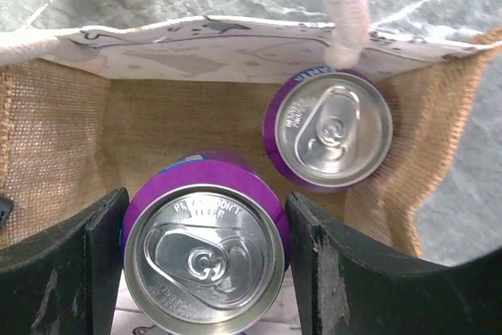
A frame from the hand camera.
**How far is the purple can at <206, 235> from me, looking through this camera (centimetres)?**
11.7 centimetres

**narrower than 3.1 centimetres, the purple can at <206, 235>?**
no

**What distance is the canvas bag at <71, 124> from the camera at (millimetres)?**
218 millimetres

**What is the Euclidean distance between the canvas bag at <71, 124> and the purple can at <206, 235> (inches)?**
5.6 inches

